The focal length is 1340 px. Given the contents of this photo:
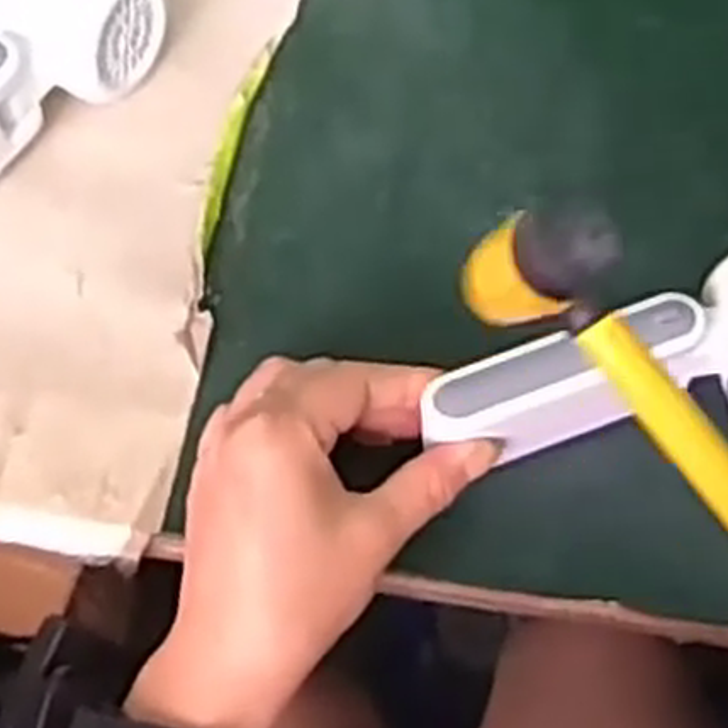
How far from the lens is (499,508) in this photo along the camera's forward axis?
1.508ft

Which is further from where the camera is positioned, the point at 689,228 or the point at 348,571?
the point at 689,228

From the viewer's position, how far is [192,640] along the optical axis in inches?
16.43

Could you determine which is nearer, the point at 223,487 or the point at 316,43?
the point at 223,487

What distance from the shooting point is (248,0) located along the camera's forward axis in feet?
1.942

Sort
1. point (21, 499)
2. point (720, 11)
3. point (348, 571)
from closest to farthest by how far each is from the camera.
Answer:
point (348, 571)
point (21, 499)
point (720, 11)

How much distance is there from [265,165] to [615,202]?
0.142m

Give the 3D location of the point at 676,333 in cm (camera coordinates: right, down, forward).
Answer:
(10.7, -1.0, 45.3)

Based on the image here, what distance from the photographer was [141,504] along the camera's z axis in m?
0.469

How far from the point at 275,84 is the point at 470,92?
81 millimetres

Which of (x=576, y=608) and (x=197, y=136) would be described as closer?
(x=576, y=608)

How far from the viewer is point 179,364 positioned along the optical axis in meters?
0.495

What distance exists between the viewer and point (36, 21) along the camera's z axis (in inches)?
20.67

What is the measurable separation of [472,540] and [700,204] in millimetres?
179

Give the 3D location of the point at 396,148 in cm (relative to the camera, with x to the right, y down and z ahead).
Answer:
(1.4, -8.8, 55.5)

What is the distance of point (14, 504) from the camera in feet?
1.539

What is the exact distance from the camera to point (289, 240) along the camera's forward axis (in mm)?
532

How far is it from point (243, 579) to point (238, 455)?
0.039m

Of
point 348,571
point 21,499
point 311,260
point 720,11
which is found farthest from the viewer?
point 720,11

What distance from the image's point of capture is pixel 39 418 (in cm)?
48.7

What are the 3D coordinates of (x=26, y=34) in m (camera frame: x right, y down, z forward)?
(-0.127, -0.124, 0.526)

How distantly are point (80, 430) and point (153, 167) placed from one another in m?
0.118

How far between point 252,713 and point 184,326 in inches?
6.30
